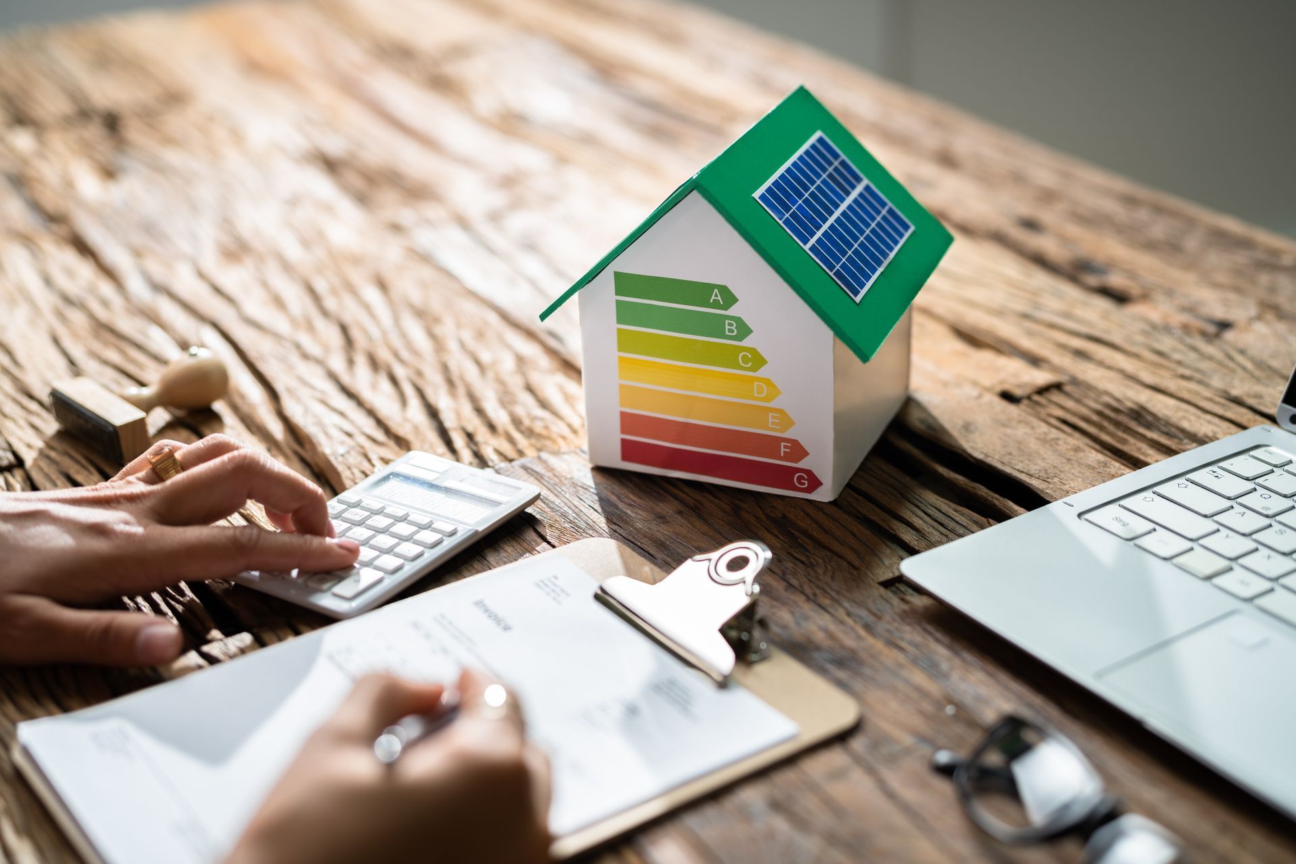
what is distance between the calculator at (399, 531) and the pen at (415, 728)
Roughly 18.2 cm.
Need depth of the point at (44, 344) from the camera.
101.8 cm or so.
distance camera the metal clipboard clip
Maybe 70.0 cm.
